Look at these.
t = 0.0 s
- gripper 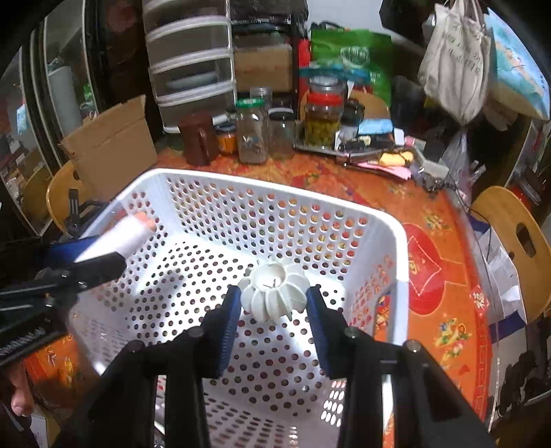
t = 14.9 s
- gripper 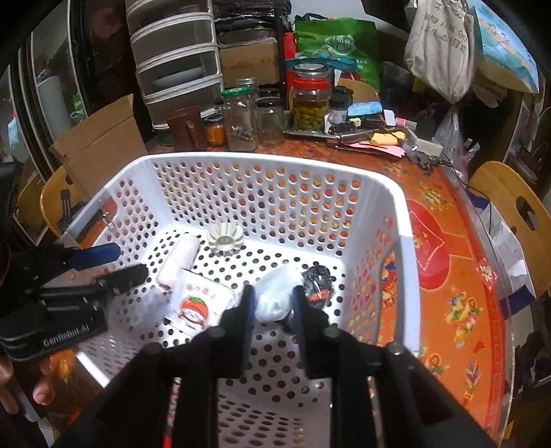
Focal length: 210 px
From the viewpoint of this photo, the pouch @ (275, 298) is 0.161 m away.
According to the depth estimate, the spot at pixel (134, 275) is 0.138 m from the camera.
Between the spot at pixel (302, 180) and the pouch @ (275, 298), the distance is 0.106 m.
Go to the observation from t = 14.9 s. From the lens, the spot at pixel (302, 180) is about 0.188 m away.
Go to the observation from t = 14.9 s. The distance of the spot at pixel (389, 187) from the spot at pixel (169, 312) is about 0.251 m.
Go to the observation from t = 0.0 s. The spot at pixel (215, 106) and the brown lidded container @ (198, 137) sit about 0.130 m from each other.
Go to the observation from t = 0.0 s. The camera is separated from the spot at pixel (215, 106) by 0.466 m.
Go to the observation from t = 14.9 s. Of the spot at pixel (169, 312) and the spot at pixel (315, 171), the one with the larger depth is the spot at pixel (169, 312).
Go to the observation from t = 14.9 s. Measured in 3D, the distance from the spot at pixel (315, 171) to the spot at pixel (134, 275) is 0.173 m.
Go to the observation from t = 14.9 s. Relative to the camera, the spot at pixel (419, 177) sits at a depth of 0.362 m.
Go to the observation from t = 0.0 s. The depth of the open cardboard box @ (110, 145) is 0.344 m.
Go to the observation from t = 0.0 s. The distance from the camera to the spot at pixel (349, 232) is 0.197 m.
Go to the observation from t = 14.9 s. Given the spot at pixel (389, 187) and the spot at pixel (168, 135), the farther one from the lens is the spot at pixel (168, 135).
